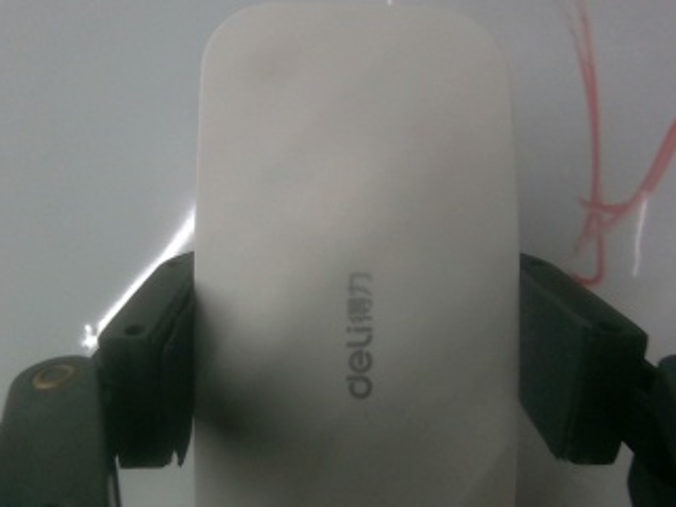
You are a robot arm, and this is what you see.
[INFO] camera depth of the spot at column 30, row 167: 20.3 centimetres
[INFO] the spot at column 317, row 189 z-depth: 8.7 centimetres
[INFO] camera depth of the spot at column 472, row 30: 9.3 centimetres
[INFO] viewer distance to the spot at column 241, row 476: 8.3 centimetres
[INFO] distance the spot at column 317, row 189 to the spot at column 30, row 167: 18.3 centimetres
[INFO] viewer distance to the spot at column 436, row 459: 8.5 centimetres
[INFO] dist the spot at column 436, row 459 to the spot at column 241, row 476: 3.6 centimetres
[INFO] deeper of the spot at column 176, row 170 and the spot at column 448, row 311: the spot at column 176, row 170
